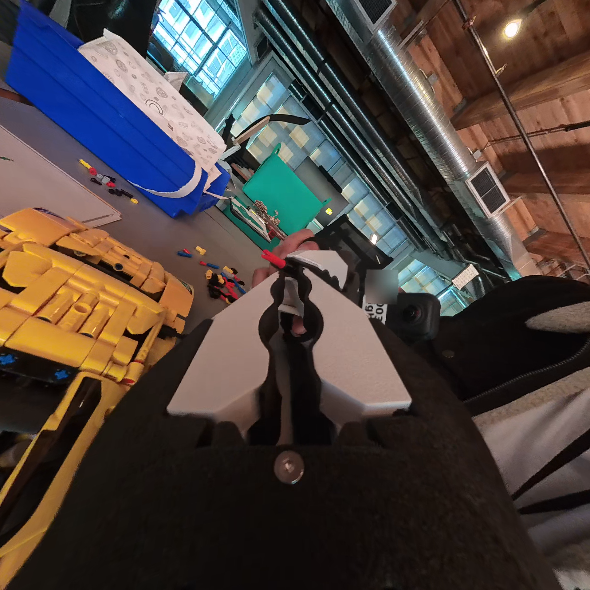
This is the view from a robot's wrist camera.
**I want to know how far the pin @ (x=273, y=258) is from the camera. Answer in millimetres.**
138 millimetres

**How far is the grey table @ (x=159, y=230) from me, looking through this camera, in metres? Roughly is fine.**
0.37 metres

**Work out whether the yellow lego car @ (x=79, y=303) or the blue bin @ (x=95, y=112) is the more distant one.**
The blue bin

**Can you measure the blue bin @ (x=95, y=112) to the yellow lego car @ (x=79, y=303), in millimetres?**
401 millimetres

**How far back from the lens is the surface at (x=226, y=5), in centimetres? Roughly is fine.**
456 centimetres

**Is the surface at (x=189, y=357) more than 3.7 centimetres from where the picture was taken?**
Yes

